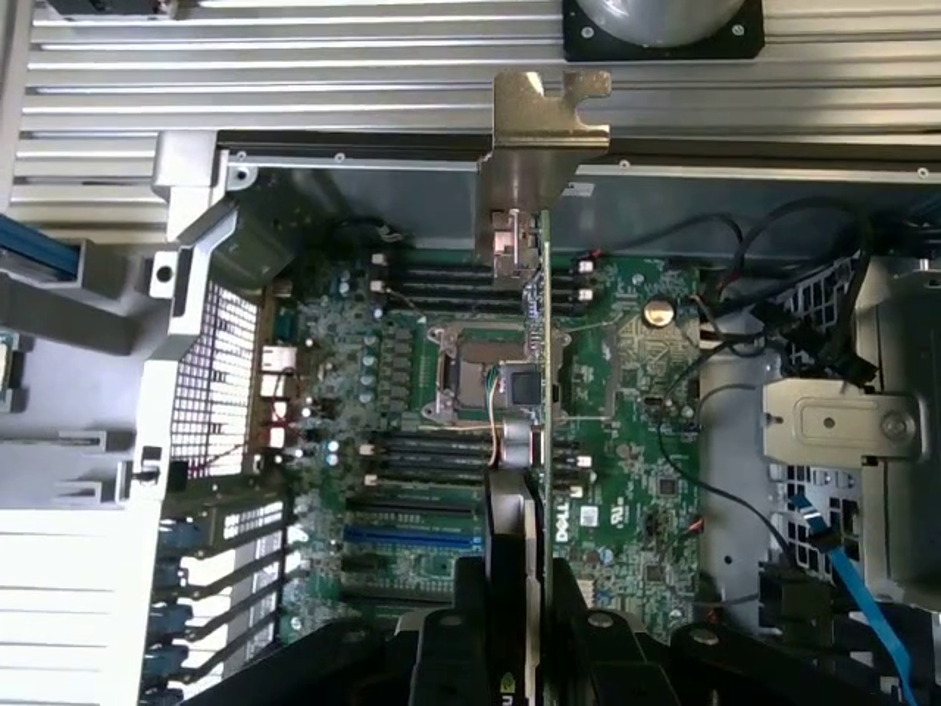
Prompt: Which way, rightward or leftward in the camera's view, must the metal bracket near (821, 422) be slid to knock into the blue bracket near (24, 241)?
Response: leftward

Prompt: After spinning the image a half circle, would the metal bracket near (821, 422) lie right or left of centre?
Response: left

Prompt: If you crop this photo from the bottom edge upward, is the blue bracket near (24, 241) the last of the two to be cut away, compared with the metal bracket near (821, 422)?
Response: yes

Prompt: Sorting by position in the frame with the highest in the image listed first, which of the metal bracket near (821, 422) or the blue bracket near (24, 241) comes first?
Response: the blue bracket

